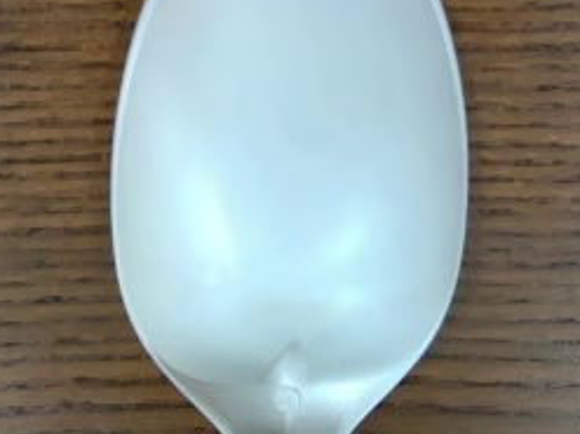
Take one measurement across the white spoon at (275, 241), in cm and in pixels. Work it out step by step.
Actual size ≈ 3.7 cm
Opposite edges: (113, 241), (461, 241)
Size in pixels = 461 − 113 = 348 px
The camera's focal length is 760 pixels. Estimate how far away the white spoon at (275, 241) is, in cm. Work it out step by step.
Depth = focal length × actual size ÷ size in pixels = 760 × 3.7 ÷ 348 = 8.1 cm
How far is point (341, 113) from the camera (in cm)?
7.6
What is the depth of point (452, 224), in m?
0.08
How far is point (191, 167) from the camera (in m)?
0.08
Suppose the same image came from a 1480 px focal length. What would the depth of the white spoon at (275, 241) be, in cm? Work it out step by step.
Depth = focal length × actual size ÷ size in pixels = 1480 × 3.7 ÷ 348 = 15.7 cm
